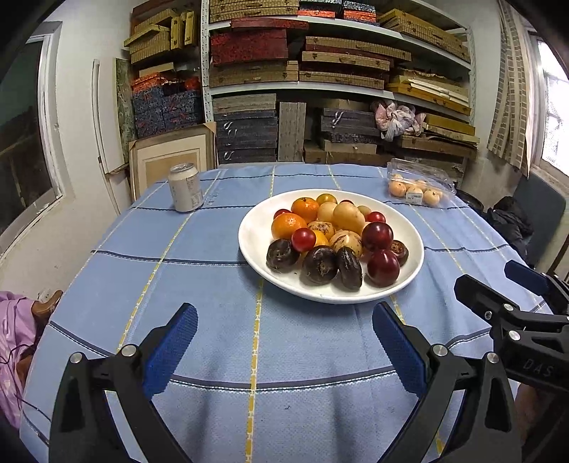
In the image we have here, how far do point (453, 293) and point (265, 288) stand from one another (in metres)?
0.255

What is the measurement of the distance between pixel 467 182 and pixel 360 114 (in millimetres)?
1066

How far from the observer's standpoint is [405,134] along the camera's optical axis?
1095 mm

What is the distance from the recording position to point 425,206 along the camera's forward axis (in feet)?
1.419

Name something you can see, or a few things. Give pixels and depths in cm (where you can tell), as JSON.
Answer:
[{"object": "white plate", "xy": [253, 246]}, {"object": "blue checked tablecloth", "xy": [199, 285], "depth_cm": 25.7}]

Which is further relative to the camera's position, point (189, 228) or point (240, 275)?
point (189, 228)

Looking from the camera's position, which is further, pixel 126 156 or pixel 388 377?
pixel 126 156

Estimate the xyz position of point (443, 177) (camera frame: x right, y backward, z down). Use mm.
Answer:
(370, -401, -152)

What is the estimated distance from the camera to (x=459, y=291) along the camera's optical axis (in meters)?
0.110

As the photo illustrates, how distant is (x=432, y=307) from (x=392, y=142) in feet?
4.362

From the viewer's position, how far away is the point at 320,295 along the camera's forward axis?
0.649 feet

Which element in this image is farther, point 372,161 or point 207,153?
point 372,161

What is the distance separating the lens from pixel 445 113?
1.022 metres

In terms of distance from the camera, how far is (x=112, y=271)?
25.9 centimetres

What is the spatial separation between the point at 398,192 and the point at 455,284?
1.299ft

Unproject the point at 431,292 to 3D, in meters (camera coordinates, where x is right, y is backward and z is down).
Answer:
(0.191, -0.235, 0.066)

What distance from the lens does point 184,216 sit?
0.398 metres

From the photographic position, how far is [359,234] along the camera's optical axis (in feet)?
0.910
